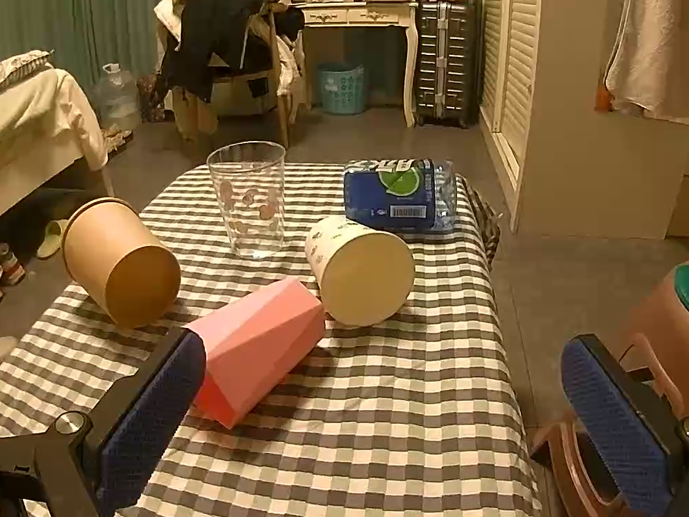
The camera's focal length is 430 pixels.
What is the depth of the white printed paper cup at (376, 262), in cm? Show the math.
Real size ≈ 6.7 cm
Edges: (318, 281), (410, 251)
Apparent size = √((410 − 318)² + (281 − 251)²) = 97 px
Distance = focal length × real size / apparent size = 430 × 6.7 / 97 = 29.7 cm
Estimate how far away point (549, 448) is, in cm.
62.8
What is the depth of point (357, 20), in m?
2.10
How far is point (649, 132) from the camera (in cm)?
115.1
